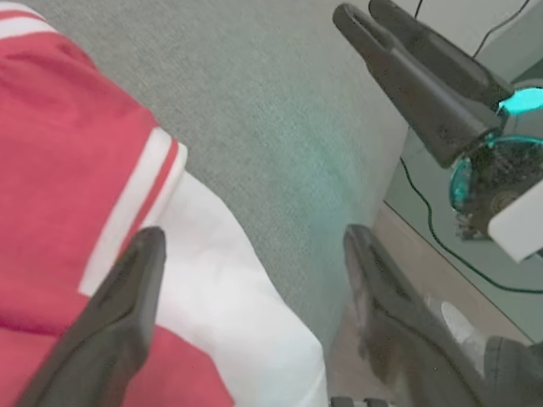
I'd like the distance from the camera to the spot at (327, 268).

about 0.256 metres

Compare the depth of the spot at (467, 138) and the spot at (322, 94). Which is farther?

the spot at (322, 94)

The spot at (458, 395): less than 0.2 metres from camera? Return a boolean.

true

